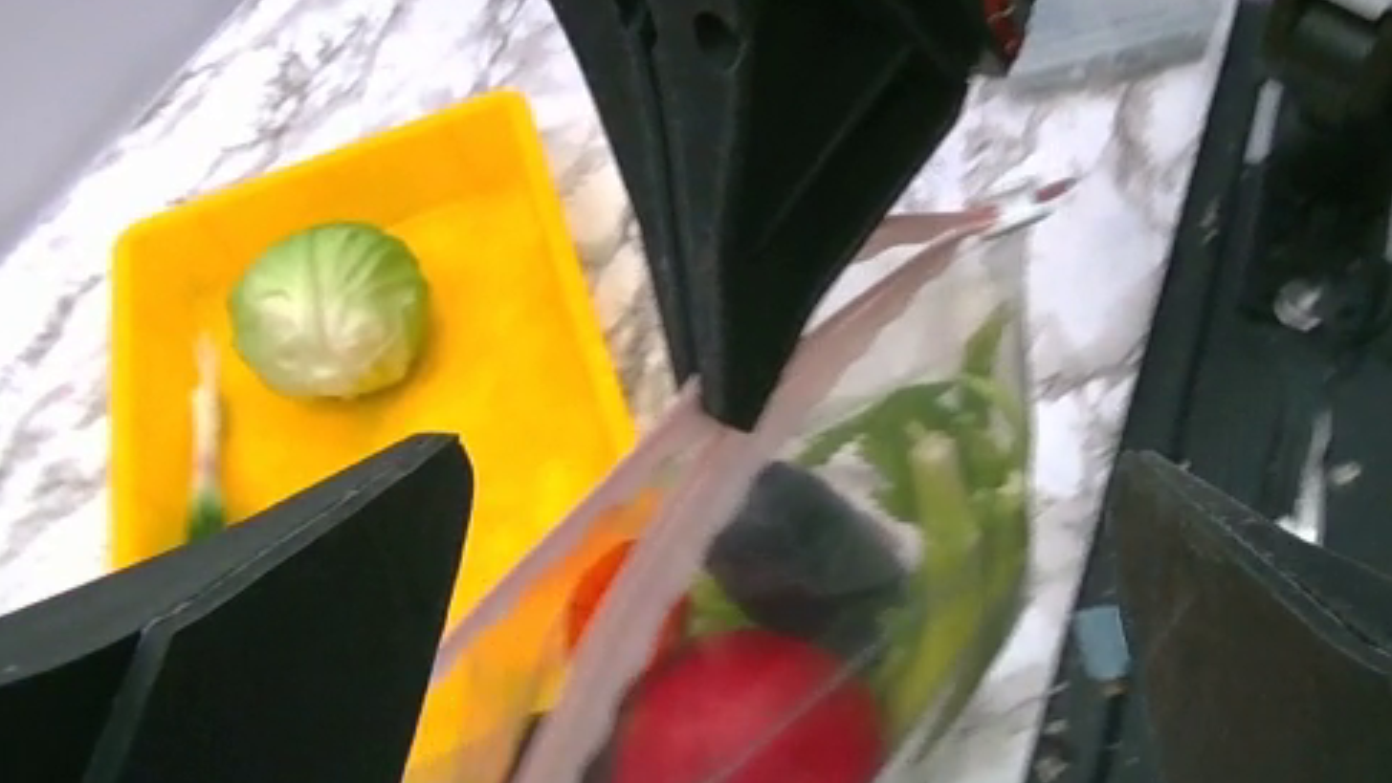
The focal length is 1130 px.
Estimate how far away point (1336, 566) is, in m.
0.10
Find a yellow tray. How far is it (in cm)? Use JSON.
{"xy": [515, 377], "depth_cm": 61.8}
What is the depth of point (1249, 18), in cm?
70.8
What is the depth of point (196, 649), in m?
0.09
